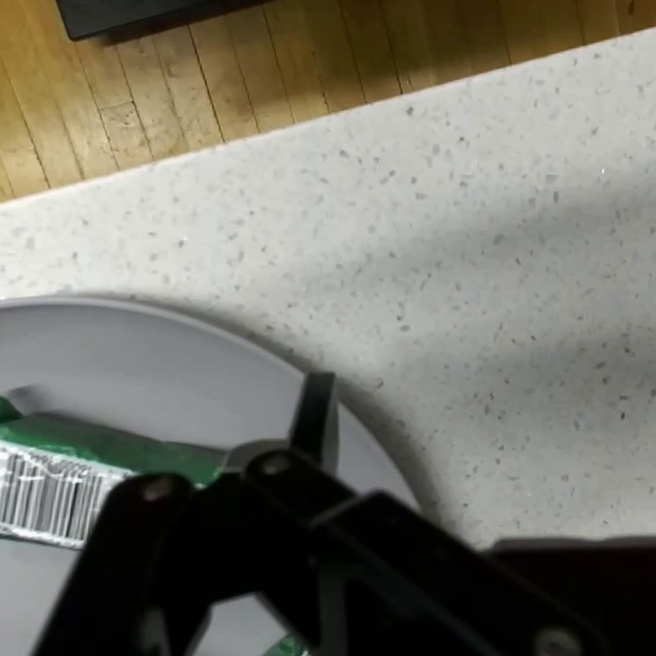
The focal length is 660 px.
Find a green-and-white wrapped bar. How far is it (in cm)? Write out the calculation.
Location: (53, 493)
Edges: (64, 548), (95, 423)
Span in the image = sqrt((95 - 64)^2 + (548 - 423)^2) = 129 px
True span: about 4.3 cm
Distance = focal length * true span / span in the image = 660 * 4.3 / 129 = 22.0 cm
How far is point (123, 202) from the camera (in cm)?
23.0
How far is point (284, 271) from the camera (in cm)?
23.7
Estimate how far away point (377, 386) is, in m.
0.25
